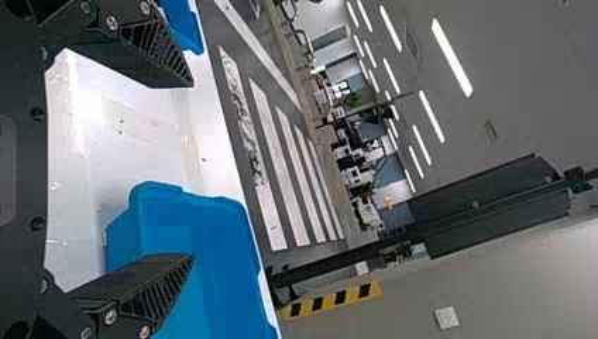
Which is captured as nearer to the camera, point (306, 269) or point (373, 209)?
point (306, 269)

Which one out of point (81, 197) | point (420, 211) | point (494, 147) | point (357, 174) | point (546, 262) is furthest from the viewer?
point (357, 174)

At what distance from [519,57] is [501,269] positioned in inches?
81.40

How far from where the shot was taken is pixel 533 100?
293.1 cm

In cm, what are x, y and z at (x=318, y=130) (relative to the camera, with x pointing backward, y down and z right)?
(-745.4, -90.8, 34.6)

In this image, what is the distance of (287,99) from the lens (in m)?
6.007

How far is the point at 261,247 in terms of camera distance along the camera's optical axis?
2.518 meters

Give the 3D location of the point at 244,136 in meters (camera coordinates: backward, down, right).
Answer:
(-3.034, -0.314, -0.584)

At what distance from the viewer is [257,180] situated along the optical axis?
294.9cm

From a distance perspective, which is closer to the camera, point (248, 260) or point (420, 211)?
point (248, 260)

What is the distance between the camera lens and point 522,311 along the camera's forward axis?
1.981m

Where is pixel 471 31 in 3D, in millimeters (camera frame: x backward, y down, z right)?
(-3631, -1629, 2008)

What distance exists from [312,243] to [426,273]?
1.969 meters

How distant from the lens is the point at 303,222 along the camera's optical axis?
4.010 meters

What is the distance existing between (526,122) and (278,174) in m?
2.739

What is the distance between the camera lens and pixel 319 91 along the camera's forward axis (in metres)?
7.946

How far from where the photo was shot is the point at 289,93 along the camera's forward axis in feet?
21.881

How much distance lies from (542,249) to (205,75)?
2362 mm

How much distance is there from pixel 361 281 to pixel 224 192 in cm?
212.5

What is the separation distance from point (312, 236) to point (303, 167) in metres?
1.453

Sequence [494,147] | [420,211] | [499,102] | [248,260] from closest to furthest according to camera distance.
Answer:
1. [248,260]
2. [420,211]
3. [499,102]
4. [494,147]

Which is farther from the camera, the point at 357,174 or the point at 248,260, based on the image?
the point at 357,174

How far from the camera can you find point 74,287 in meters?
0.288
